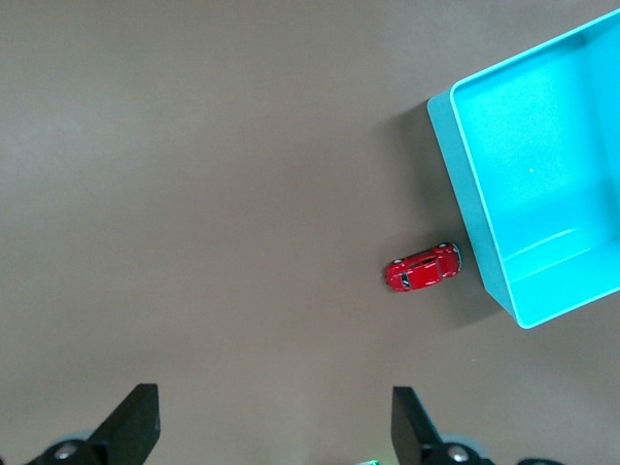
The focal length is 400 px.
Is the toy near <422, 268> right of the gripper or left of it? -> right
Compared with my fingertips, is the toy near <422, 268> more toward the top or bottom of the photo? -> top
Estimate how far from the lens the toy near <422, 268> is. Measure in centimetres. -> 55
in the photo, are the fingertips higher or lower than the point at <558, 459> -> higher
